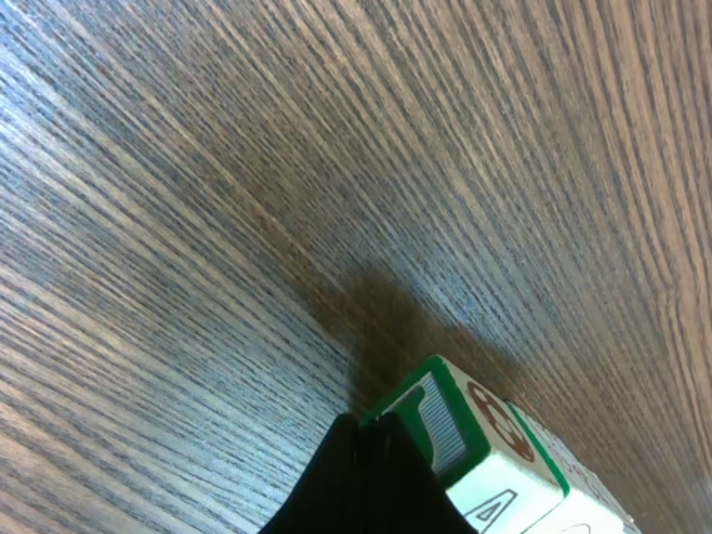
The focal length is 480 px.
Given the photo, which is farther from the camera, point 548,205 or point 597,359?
point 597,359

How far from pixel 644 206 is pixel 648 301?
1.19 inches

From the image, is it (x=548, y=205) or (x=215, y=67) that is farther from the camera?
(x=548, y=205)

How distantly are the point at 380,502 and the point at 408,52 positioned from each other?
0.068 metres

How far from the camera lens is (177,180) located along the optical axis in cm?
8.0

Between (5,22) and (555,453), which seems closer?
(5,22)

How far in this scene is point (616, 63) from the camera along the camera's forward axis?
0.289 ft

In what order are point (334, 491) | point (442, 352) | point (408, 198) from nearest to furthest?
point (334, 491)
point (408, 198)
point (442, 352)

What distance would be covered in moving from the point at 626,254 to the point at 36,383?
0.425 feet

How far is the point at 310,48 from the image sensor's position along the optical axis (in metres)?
0.075

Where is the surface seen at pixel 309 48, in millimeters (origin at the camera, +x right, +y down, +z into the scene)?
(-7, -34, 75)

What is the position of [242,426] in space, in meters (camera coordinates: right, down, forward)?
(-0.026, 0.036, 0.110)

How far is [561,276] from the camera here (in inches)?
4.39

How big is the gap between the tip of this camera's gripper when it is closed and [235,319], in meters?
0.035

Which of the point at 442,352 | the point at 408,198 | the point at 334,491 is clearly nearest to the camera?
the point at 334,491

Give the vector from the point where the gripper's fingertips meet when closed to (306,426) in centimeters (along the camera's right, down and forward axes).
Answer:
(-1.4, 0.4, 2.0)

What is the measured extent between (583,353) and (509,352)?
0.95 inches

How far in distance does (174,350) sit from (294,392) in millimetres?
28

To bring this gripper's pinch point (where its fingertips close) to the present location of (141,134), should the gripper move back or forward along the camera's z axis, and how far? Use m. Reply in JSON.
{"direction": "back", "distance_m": 0.020}

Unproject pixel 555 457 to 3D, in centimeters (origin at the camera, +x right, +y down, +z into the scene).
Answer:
(5.0, 4.8, 11.8)

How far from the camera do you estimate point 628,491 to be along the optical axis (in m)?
0.172

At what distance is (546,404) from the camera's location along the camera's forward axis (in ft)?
0.440

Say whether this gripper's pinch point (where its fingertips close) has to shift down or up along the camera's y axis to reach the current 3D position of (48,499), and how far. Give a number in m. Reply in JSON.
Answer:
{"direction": "down", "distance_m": 0.017}

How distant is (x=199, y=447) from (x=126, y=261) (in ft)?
0.161

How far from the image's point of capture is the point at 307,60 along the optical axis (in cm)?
7.6

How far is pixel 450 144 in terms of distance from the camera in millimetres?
88

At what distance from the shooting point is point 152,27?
0.226 feet
